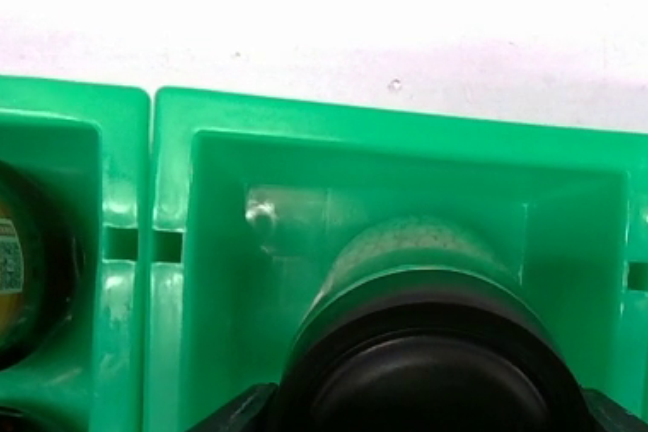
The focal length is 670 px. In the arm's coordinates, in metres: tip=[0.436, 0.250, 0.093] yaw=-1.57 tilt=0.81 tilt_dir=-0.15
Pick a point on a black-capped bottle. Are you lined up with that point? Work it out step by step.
Black-capped bottle: pixel (381, 371)
Where the gripper would land if it went straight down: (423, 402)
Offset right in the image ≈ -0.012 m
Offset up in the image ≈ 0.012 m
Image right, in the arm's axes = (cos(yaw), sin(yaw)) = (cos(-1.57), sin(-1.57)) = (0.001, -1.000)
Image up, in the arm's axes = (-sin(yaw), cos(yaw)) = (1.000, 0.001)
Move = offset right × image right + offset up × image up = -0.012 × (0.001, -1.000) + 0.012 × (1.000, 0.001) = (0.012, 0.012) m
Goal = tip + move = (0.436, 0.250) + (0.012, 0.012) = (0.448, 0.262) m
Distance to move = √(0.012² + 0.012²) = 0.017 m
Lined up (within 0.02 m)? 0.017 < 0.02, so yes
